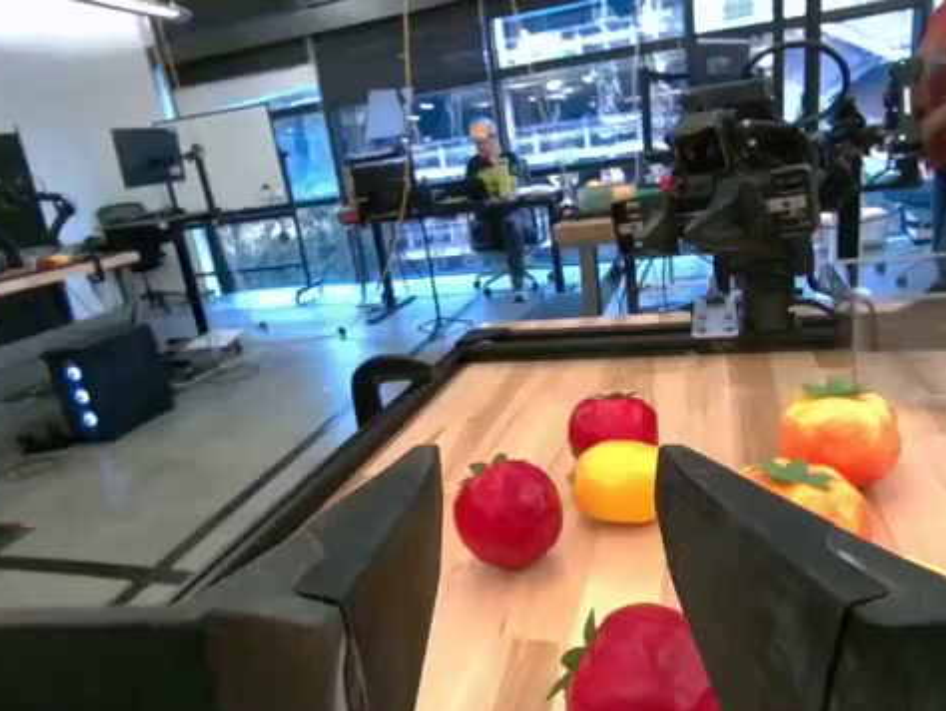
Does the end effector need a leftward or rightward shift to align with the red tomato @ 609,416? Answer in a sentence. In this image, the red tomato @ 609,416 sits on the gripper's right.
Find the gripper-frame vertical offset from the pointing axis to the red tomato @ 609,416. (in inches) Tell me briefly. It's 6.0 inches down in the gripper's frame.
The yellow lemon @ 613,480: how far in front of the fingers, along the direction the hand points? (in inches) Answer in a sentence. Along the tool axis, the yellow lemon @ 613,480 sits beyond the tool tip by 10.9 inches.
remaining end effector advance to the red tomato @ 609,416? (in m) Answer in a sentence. Ignoring sideways offset, the red tomato @ 609,416 is ahead of the fingertips along the gripper's pointing direction by 0.361 metres.
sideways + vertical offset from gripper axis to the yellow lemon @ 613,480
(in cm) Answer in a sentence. It's 7.0 centimetres to the right and 15.9 centimetres down in the gripper's frame.
